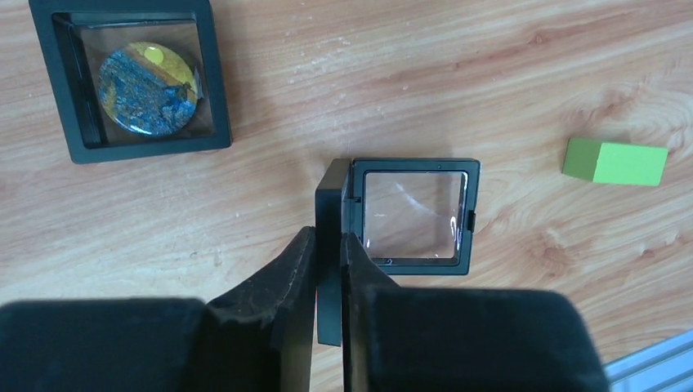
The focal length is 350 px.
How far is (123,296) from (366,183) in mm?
158

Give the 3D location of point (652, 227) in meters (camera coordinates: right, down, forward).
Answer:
(0.229, 0.025, 0.257)

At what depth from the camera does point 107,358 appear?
30 millimetres

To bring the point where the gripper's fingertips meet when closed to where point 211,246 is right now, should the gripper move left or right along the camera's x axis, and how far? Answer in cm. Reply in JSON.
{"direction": "left", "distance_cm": 7.0}

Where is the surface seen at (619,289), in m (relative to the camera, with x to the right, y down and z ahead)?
(0.211, 0.073, 0.265)

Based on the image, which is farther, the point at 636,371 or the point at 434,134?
the point at 636,371

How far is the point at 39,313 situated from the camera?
33 mm

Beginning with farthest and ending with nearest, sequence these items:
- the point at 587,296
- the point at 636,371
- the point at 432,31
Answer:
the point at 636,371, the point at 587,296, the point at 432,31

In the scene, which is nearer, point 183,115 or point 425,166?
point 183,115

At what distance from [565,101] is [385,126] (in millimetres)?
120

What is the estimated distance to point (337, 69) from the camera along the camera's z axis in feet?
0.629

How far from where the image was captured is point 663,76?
23.0 centimetres

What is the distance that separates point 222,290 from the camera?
20.8 cm

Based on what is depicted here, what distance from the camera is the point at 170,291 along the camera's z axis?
0.202m

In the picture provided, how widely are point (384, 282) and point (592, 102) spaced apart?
0.219m

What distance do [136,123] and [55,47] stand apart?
4.1cm

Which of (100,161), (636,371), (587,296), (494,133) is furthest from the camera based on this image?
(636,371)

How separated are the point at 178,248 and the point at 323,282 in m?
0.107

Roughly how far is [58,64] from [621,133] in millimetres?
320

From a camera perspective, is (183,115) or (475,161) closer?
(183,115)

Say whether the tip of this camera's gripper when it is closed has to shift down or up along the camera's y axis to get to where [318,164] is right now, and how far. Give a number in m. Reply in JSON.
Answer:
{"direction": "up", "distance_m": 0.035}

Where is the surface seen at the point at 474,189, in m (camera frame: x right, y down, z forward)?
(0.075, -0.002, 0.201)

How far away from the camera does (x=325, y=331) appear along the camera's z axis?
13.7cm

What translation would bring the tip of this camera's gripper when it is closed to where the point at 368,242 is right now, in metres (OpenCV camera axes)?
(0.022, 0.012, 0.067)

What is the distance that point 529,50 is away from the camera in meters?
0.209

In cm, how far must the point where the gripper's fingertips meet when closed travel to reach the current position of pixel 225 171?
7.9

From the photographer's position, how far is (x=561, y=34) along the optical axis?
0.211m
